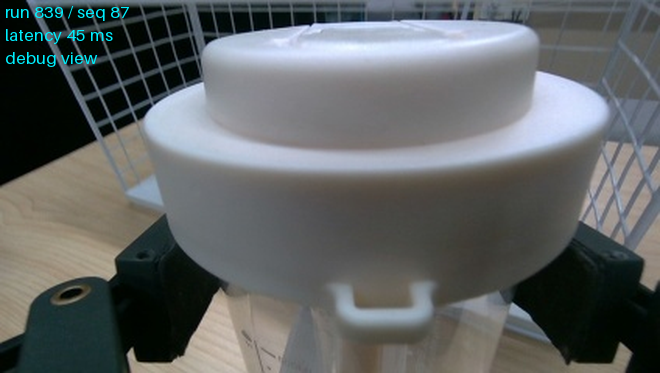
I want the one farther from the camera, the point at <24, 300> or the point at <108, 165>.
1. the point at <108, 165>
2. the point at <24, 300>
1
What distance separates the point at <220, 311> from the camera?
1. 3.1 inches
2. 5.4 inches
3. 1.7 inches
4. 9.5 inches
4
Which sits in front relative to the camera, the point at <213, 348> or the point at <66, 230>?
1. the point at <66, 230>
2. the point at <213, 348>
2
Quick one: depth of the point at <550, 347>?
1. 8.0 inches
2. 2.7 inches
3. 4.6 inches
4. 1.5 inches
1
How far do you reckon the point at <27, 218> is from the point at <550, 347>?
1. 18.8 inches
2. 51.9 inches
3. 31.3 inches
1
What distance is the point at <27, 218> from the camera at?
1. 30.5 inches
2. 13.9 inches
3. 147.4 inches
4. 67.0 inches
2
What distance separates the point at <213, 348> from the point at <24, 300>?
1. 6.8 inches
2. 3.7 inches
1
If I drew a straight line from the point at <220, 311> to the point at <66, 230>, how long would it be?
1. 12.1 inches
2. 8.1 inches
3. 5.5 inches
2
